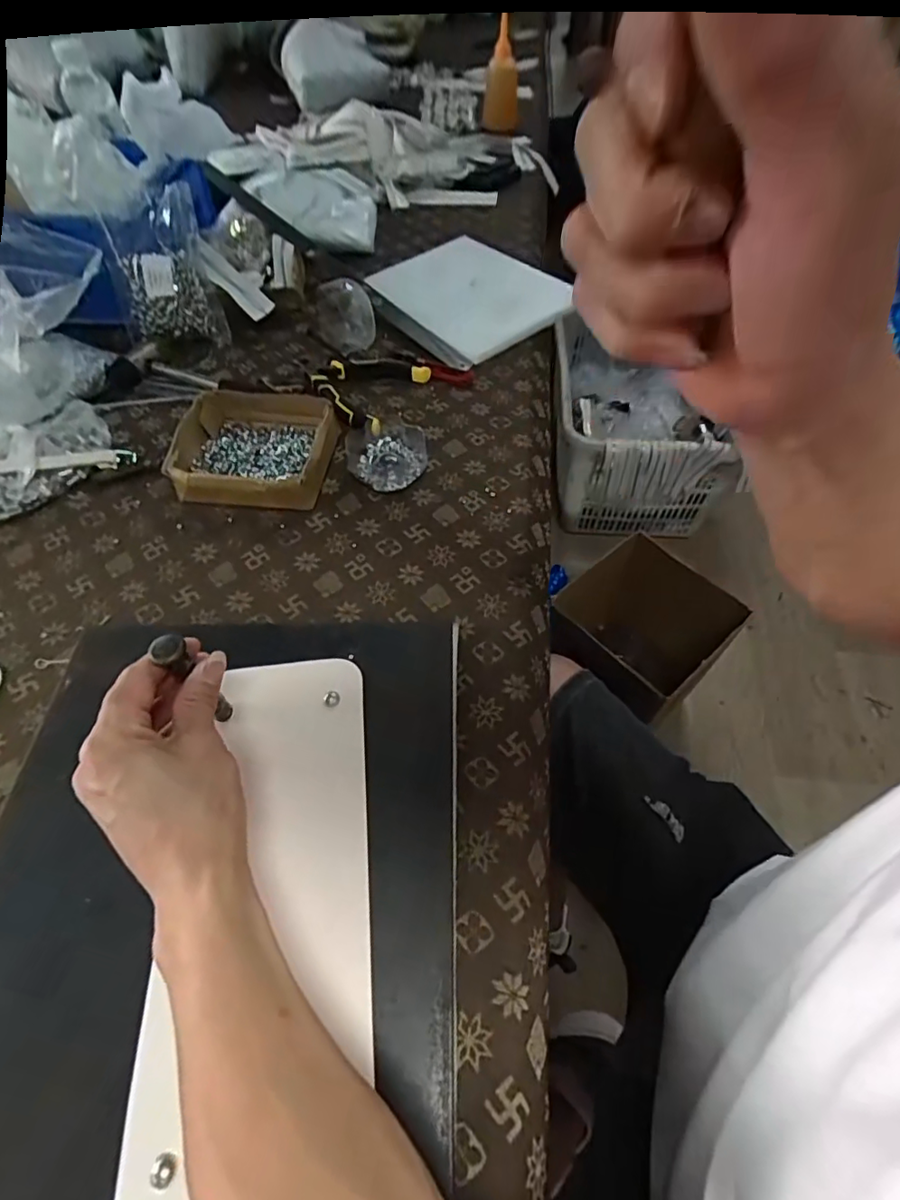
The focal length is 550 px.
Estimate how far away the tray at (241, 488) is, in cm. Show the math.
Opposite edges: (168, 450), (334, 450)
Physical size ≈ 16.4 cm
Size in pixels = 334 - 168 = 166 px
Distance = focal length * physical size / size in pixels = 550 * 16.4 / 166 = 54.3 cm
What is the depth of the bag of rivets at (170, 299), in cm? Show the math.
Opposite edges: (130, 310), (223, 310)
Physical size ≈ 10.8 cm
Size in pixels = 223 - 130 = 93 px
Distance = focal length * physical size / size in pixels = 550 * 10.8 / 93 = 63.9 cm
